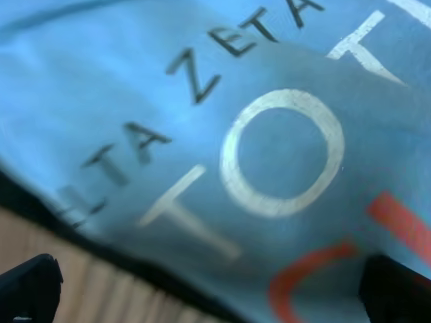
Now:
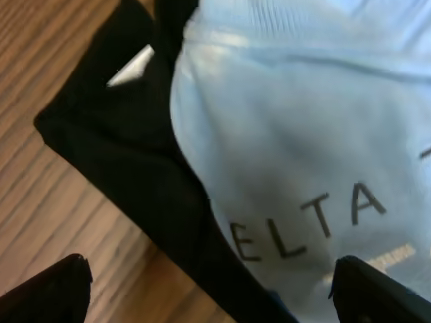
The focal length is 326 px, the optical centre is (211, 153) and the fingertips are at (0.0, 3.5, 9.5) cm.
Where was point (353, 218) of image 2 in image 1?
[141, 158]
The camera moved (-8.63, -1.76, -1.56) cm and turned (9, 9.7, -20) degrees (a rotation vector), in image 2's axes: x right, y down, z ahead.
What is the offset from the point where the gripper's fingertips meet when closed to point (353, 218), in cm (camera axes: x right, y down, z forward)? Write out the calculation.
Match in image 1: (141, 158)
Lens distortion: small
Corrected for the turn = (141, 158) rotated by (-9, -9.7, 20) degrees = (74, 174)
Disparity in x = 74 - 353 = -279 px
Pixels from centre = 74 - 211 = -137 px
Depth = (focal length × move right - pixels from centre × move ahead) / disparity = (326 × (-8.63) - (-137) × (-1.56)) / (-279) = (-2813.38 - 213.72) / (-279) = -3027.1 / (-279) = 10.8 cm
Right of the camera = (x - centre x) × depth / focal length = (353 - 211) × 10.8 / 326 = 4.7 cm
Down from the camera = (y - centre y) × depth / focal length = (218 - 153) × 10.8 / 326 = 2.2 cm
Offset = (right, down, depth) - fingertips = (4.7, 2.2, 10.8) - (0.0, 3.5, 9.5) = (4.7, -1.3, 1.3) cm
Would the fingertips close on that exact spot? no
